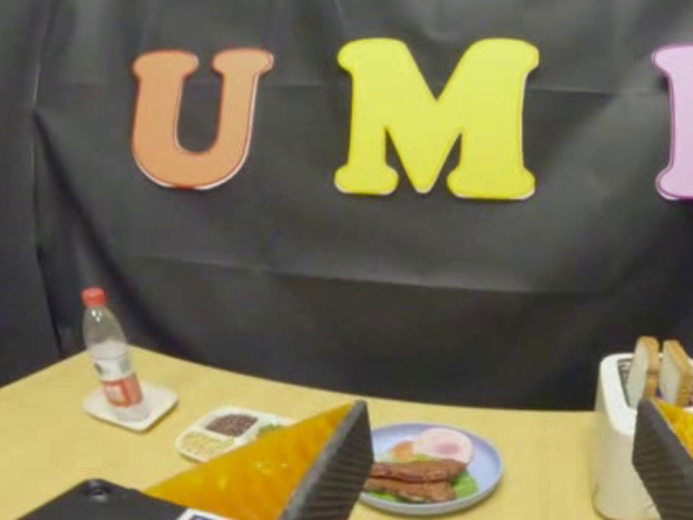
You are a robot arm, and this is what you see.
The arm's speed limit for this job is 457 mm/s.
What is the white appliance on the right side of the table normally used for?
It is a toaster, normally used for toasting slices of bread.
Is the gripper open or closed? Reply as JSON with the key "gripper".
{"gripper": "open"}
i need the depth for the spot at pixel [637, 4]
~691 millimeters.
Based on this photo, what's the distance between the small divided dish @ [227, 430] and the spot at pixel [590, 297]?
~601 millimeters.
How do the spot at pixel [274, 101] and the spot at pixel [86, 297] compare, which is closer to the camera?
The spot at pixel [86, 297].
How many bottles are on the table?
There is one bottle on the table.
Find the depth of the small divided dish @ [227, 430].
~691 millimeters.
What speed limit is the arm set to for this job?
The arm's speed limit is 457 mm/s.
